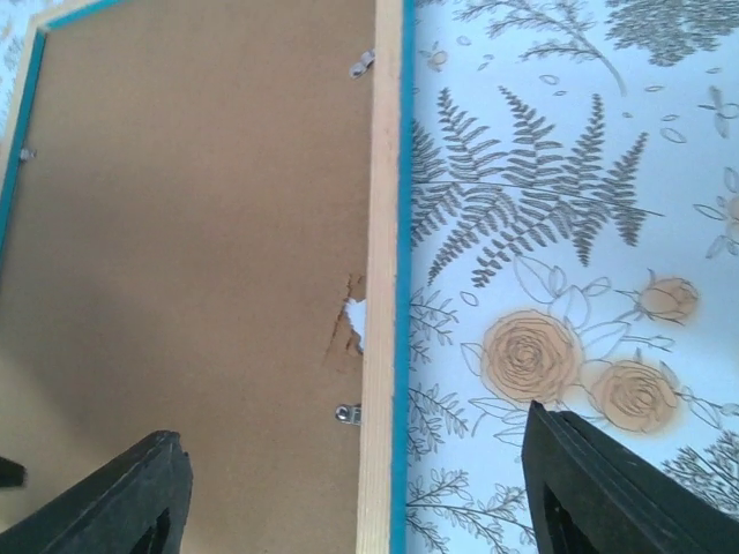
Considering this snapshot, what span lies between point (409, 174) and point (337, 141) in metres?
0.046

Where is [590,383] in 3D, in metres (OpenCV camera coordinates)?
(0.088, 0.043, 0.201)

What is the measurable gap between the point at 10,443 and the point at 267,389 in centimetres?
20.1

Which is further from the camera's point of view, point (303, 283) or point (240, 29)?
point (240, 29)

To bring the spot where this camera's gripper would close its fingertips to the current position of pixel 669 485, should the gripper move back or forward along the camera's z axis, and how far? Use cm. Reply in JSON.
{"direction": "back", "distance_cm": 2.9}

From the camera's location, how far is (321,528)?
0.739 feet

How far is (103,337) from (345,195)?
0.180 metres

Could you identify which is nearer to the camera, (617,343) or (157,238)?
(617,343)

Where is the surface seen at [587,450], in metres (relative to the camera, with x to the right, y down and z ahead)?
(0.033, 0.026, 0.076)

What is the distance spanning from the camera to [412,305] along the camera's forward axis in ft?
0.777

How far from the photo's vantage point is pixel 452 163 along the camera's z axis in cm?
24.6

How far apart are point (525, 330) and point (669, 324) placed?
0.052m

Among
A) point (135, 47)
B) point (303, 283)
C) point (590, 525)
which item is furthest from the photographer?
point (135, 47)

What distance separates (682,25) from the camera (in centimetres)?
22.0

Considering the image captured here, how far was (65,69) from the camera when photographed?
38.3 cm

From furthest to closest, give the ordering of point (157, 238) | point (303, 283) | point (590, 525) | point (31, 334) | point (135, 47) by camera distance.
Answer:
point (135, 47) > point (31, 334) > point (157, 238) > point (303, 283) > point (590, 525)

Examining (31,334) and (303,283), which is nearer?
(303,283)

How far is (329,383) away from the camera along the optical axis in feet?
0.787

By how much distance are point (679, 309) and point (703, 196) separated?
0.046m

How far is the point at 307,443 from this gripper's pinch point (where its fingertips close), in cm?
15.2

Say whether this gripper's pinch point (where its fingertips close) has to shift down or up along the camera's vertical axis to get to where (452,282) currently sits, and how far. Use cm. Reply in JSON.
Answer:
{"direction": "up", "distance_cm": 3.2}

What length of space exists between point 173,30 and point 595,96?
11.14 inches

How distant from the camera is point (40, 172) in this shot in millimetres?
367

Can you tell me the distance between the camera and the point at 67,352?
30.9cm

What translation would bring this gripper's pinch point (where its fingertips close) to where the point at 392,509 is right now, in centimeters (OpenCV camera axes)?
(1.2, 6.1, 10.8)

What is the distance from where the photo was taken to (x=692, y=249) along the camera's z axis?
0.653 feet

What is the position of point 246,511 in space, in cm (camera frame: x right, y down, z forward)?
(-6.1, 11.5, 23.8)
